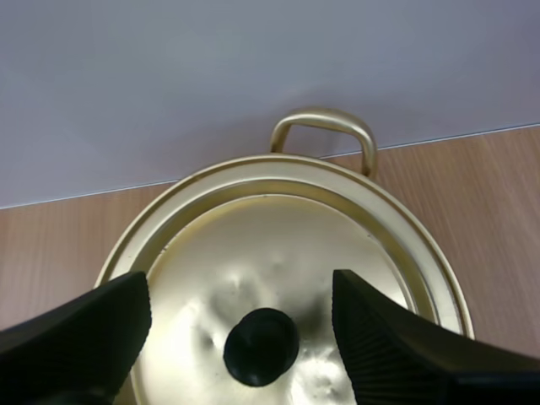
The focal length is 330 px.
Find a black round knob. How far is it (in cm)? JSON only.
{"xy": [261, 345], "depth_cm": 12.1}
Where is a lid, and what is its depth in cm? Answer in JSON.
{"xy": [251, 234], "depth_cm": 16.1}
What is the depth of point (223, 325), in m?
0.148
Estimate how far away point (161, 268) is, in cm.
16.3
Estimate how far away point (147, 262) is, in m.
0.162
